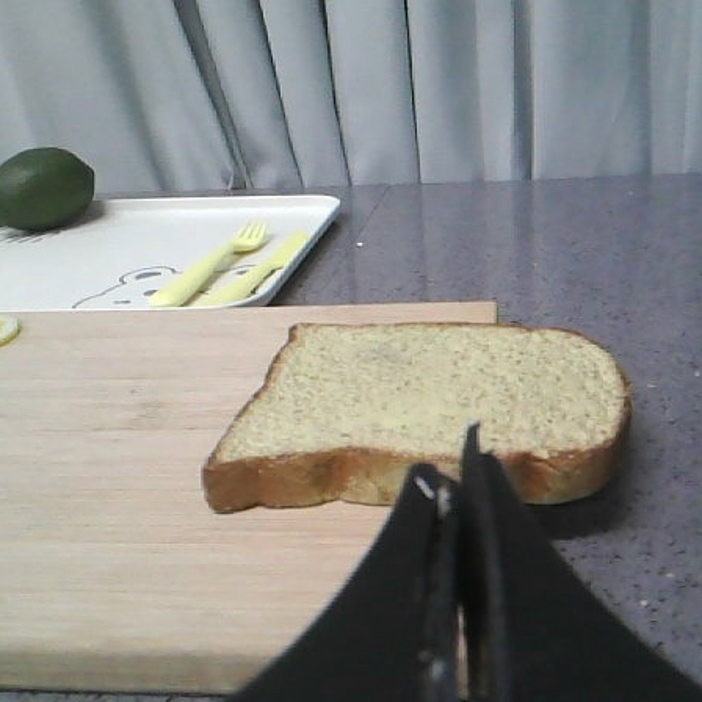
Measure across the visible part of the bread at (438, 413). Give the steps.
Real span ≈ 14.0 cm
Edges: (233, 419), (630, 408)
Span in pixels = √((630 - 233)² + (419 - 408)²) = 397 px
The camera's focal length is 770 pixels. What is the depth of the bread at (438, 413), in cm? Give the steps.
Distance = focal length · real span / span in pixels = 770 · 14.0 / 397 = 27.2 cm
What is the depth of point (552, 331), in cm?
33.0
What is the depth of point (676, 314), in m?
0.431
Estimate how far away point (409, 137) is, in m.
0.764
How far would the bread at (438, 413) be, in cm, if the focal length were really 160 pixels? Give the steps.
Distance = focal length · real span / span in pixels = 160 · 14.0 / 397 = 5.6 cm
